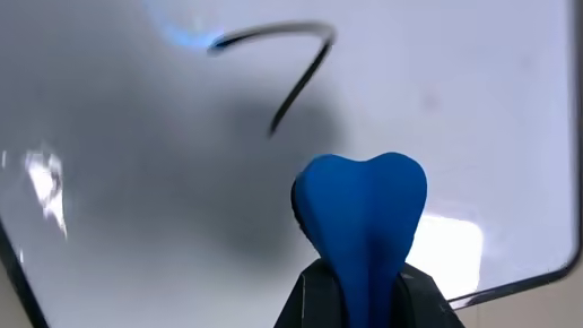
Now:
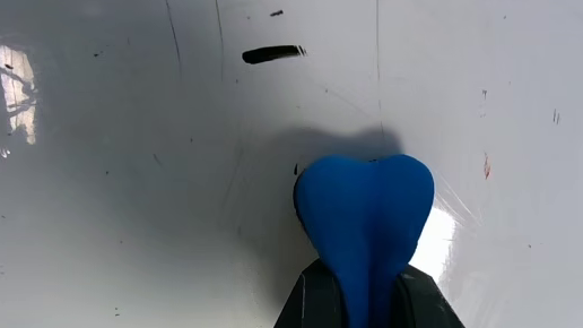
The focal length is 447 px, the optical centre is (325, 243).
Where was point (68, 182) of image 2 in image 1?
[105, 177]
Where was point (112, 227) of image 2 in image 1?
[142, 209]
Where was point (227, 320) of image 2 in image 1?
[243, 276]
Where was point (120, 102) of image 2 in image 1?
[136, 109]
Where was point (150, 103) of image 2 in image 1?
[158, 106]
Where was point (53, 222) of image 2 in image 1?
[97, 211]
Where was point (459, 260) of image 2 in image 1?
hidden
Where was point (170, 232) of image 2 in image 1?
[186, 206]
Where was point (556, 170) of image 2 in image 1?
[486, 107]
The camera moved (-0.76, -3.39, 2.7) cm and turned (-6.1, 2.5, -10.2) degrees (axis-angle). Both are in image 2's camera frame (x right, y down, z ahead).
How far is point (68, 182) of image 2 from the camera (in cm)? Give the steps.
In image 1: (105, 177)
Lens distortion: small
Without the rotation = (105, 177) rotated by (6.1, -2.5, 10.2) degrees = (94, 83)
Disparity in y = 83 - 182 = -99 px
Pixels from centre = 83 - 243 = -160 px
Depth = (focal length * move down - pixels from centre * move ahead) / disparity = (447 * (-3.39) - (-160) * 2.7) / (-99) = (-1515.33 - (-432)) / (-99) = -1083.33 / (-99) = 10.9 cm
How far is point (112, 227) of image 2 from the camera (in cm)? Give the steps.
In image 1: (142, 209)
Lens distortion: small
Without the rotation = (142, 209) rotated by (6.1, -2.5, 10.2) degrees = (129, 125)
Disparity in y = 125 - 227 = -102 px
Pixels from centre = 125 - 243 = -118 px
Depth = (focal length * move down - pixels from centre * move ahead) / disparity = (447 * (-3.39) - (-118) * 2.7) / (-102) = (-1515.33 - (-318.6)) / (-102) = -1196.73 / (-102) = 11.7 cm
